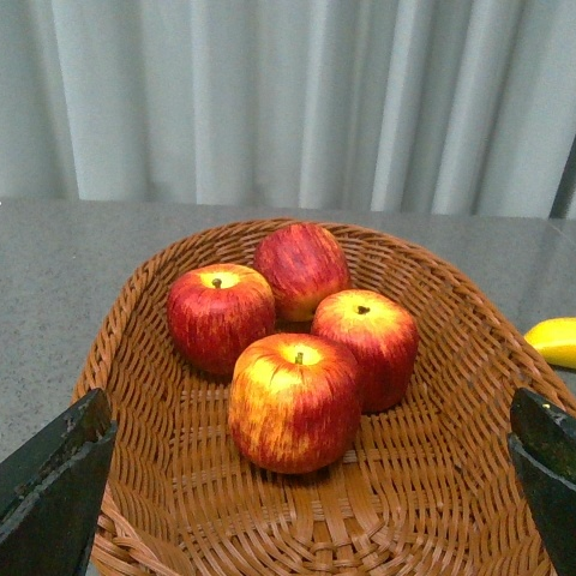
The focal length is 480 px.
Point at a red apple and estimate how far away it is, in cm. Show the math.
Pixel: (220, 305)
Endpoints: (179, 350), (258, 273)
Span in pixels = sqrt((258 - 179)^2 + (350 - 273)^2) = 110 px
Physical span ≈ 7.1 cm
Depth = focal length * physical span / span in pixels = 480 * 7.1 / 110 = 31.0 cm
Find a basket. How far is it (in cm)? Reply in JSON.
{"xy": [423, 498], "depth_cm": 24.4}
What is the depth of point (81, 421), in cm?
8.3
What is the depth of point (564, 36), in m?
0.542
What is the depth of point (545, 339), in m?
0.352
